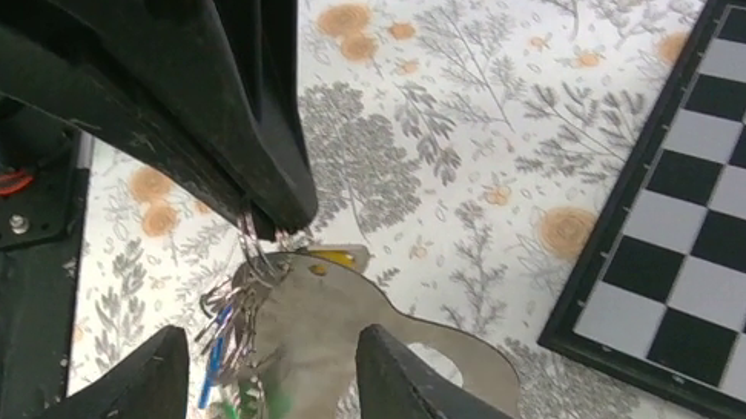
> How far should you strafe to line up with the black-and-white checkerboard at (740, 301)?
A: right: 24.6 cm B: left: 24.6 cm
A
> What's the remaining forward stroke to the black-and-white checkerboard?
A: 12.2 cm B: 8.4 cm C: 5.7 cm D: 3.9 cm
A
